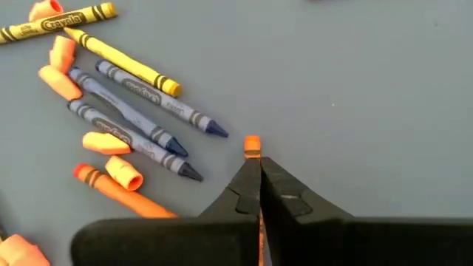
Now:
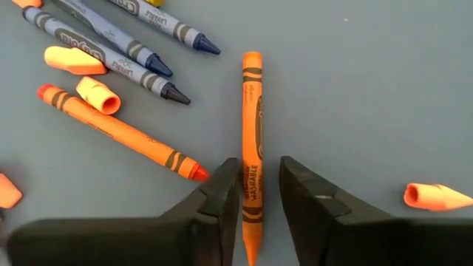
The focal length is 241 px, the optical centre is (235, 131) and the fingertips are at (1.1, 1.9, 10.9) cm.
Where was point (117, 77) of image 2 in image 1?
[140, 157]
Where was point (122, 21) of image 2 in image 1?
[147, 110]
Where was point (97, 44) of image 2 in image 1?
[126, 130]
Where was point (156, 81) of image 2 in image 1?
[174, 162]
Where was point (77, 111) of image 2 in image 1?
[106, 187]
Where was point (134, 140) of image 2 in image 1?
[154, 213]
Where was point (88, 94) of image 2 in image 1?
[116, 174]
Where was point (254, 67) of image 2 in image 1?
[253, 149]
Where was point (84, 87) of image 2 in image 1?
[113, 167]
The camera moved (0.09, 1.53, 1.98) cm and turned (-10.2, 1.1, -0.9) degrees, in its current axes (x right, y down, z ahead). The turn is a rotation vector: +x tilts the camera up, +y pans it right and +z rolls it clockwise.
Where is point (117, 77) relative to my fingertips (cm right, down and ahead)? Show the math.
Match in image 1: (140, 157)
Lens distortion: small
Without the rotation = (140, 157) rotated by (10.2, -1.1, 0.9) degrees = (135, 112)
Disparity in y = 112 - 77 = 35 px
Pixels from centre = 112 - 131 = -19 px
Depth = (focal length * move down - pixels from centre * move ahead) / disparity = (241 * 1.53 - (-19) * 1.98) / 35 = (368.73 - (-37.62)) / 35 = 406.35 / 35 = 11.6 cm
Right of the camera = (x - centre x) * depth / focal length = (117 - 235) * 11.6 / 241 = -5.7 cm
Down from the camera = (y - centre y) * depth / focal length = (77 - 131) * 11.6 / 241 = -2.6 cm
Offset = (right, down, depth) - fingertips = (-5.7, -2.6, 11.6) - (1.1, 1.9, 10.9) = (-6.8, -4.5, 0.7) cm
Is that point where the fingertips would close? no
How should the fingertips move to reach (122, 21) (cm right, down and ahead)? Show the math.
Match in image 1: (147, 110)
Lens distortion: small
Without the rotation = (147, 110) rotated by (10.2, -1.1, 0.9) degrees = (139, 64)
Disparity in y = 64 - 21 = 43 px
Pixels from centre = 64 - 131 = -67 px
Depth = (focal length * move down - pixels from centre * move ahead) / disparity = (241 * 1.53 - (-67) * 1.98) / 43 = (368.73 - (-132.66)) / 43 = 501.39 / 43 = 11.7 cm
Right of the camera = (x - centre x) * depth / focal length = (122 - 235) * 11.7 / 241 = -5.5 cm
Down from the camera = (y - centre y) * depth / focal length = (21 - 131) * 11.7 / 241 = -5.3 cm
Offset = (right, down, depth) - fingertips = (-5.5, -5.3, 11.7) - (1.1, 1.9, 10.9) = (-6.6, -7.2, 0.8) cm
Is that point where the fingertips would close? no
